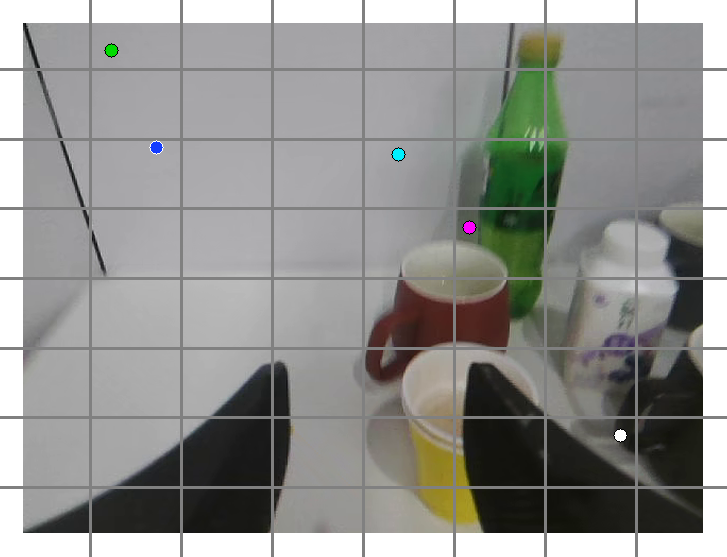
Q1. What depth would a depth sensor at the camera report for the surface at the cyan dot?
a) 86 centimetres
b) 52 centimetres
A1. b

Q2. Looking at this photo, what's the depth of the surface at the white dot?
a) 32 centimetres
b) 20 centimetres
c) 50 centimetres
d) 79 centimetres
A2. a

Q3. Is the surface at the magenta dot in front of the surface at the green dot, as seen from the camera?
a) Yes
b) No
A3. b

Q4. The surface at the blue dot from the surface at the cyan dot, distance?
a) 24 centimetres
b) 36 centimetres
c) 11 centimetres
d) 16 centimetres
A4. a

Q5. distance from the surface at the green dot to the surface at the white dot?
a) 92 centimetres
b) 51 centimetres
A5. b

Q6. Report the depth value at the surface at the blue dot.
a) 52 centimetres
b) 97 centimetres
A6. a

